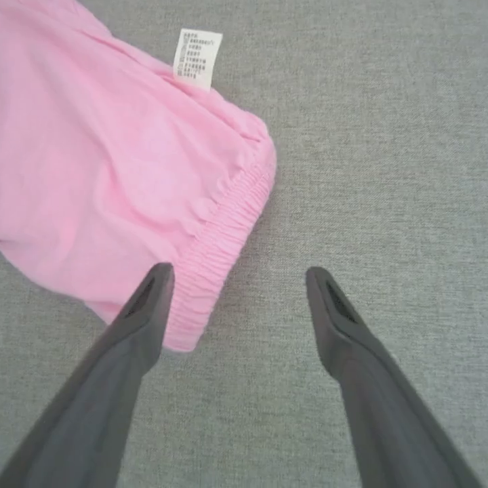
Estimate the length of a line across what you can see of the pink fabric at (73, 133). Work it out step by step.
True size: about 13.6 cm
Endpoints: (0, 249), (130, 46)
Size in the image = sqrt((130 - 0)^2 + (249 - 46)^2) = 241 px
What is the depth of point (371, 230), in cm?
17.1
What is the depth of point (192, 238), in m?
0.155
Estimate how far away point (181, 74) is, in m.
0.184
